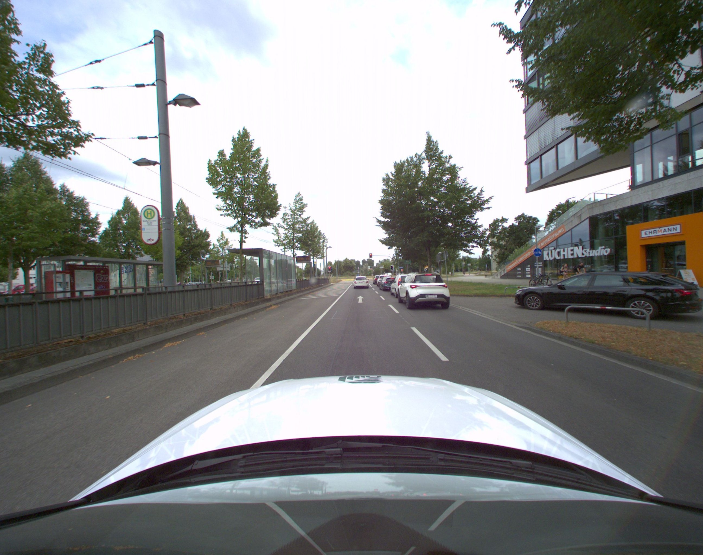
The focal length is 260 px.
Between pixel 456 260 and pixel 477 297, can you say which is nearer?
pixel 477 297

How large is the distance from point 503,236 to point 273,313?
7942 cm

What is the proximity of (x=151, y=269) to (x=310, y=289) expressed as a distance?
1332 centimetres

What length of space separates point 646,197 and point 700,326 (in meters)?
15.8

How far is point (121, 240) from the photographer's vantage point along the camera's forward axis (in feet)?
103

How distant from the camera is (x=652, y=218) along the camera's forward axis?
81.4 feet

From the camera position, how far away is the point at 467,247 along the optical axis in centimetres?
2194

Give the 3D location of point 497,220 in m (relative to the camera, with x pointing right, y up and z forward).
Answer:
(39.22, 15.16, 73.18)

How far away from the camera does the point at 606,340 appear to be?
525cm

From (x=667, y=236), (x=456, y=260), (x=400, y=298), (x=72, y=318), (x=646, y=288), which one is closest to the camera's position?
(x=72, y=318)

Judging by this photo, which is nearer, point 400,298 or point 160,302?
point 160,302

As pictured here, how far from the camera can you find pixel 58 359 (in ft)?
14.5

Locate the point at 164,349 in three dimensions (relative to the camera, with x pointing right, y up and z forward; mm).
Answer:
(-4162, -1568, 5692)

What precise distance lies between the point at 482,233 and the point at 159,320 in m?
23.0

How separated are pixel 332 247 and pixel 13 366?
40.3m

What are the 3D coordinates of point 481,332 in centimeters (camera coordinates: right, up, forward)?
(321, -143, 675)

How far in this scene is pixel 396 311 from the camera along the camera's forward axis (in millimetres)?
10901

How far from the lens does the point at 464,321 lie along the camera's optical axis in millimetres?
8218

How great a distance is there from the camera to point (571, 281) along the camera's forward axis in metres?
10.7

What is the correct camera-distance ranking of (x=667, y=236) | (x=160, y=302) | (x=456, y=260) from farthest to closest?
1. (x=456, y=260)
2. (x=667, y=236)
3. (x=160, y=302)

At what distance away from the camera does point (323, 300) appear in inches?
646

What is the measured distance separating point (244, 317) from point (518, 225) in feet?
277

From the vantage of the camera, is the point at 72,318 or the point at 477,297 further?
the point at 477,297
